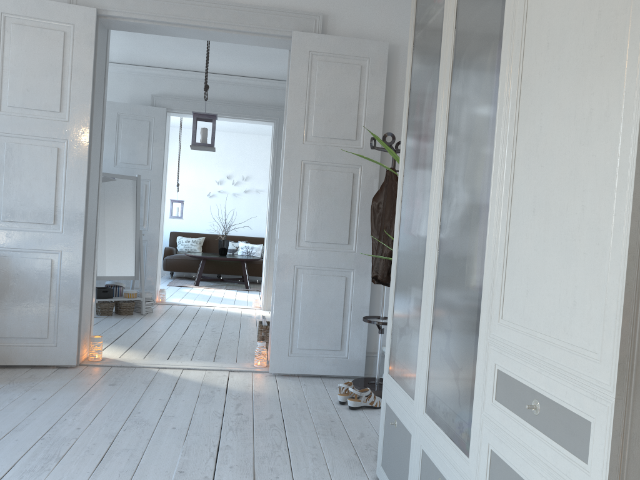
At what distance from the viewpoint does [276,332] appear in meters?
3.79

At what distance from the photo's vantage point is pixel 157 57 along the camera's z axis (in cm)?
612

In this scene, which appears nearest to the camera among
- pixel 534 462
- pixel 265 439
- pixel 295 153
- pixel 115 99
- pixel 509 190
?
pixel 534 462

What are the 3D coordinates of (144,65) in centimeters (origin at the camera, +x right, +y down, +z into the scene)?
(-206, -216, 648)

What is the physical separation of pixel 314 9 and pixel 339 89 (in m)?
0.59

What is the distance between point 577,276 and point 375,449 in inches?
73.1

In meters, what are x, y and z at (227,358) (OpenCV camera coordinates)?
(-0.70, 0.83, 4.23)

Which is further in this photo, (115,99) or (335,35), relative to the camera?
(115,99)

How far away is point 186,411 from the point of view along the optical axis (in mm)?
2973

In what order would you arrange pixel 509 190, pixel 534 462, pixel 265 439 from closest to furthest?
pixel 534 462 < pixel 509 190 < pixel 265 439

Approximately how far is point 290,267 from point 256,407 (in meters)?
1.03

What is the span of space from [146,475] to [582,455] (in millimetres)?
1766

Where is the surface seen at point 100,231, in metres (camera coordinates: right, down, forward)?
(-2.26, -0.19, 5.72)

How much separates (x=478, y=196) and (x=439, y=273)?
0.72 m

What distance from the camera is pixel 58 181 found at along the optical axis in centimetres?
357

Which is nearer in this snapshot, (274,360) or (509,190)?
(509,190)

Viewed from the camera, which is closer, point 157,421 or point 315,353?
point 157,421

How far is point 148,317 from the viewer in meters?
5.75

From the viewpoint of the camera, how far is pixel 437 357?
3695 mm

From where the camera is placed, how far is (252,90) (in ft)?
22.2

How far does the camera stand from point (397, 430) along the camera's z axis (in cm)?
207

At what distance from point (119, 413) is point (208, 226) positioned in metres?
7.99

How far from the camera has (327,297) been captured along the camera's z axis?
3828mm
